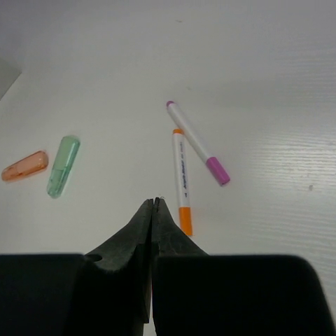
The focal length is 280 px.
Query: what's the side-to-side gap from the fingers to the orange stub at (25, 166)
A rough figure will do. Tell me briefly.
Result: Maybe 19 centimetres to the left.
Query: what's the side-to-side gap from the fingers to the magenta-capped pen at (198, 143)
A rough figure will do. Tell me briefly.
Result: Maybe 4 centimetres to the right.
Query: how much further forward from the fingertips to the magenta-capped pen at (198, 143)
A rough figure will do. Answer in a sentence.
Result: The magenta-capped pen at (198, 143) is 14 centimetres ahead.
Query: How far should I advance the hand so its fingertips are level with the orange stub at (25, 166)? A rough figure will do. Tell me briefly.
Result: Approximately 18 centimetres.
